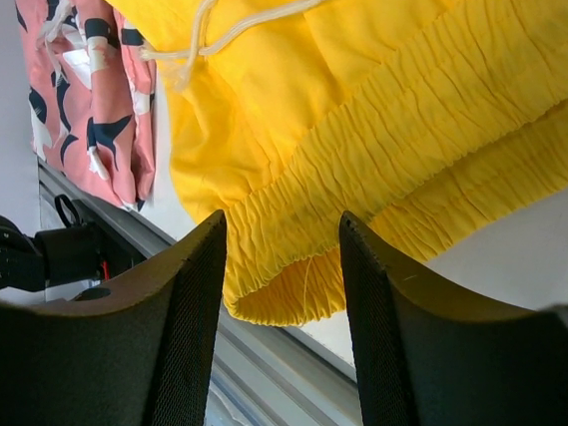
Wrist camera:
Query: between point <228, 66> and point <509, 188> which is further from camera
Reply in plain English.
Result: Point <228, 66> is deeper.
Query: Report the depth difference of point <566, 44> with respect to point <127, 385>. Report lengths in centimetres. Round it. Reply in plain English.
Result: About 5 centimetres further away.
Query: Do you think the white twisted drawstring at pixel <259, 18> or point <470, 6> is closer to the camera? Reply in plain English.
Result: Closer: point <470, 6>
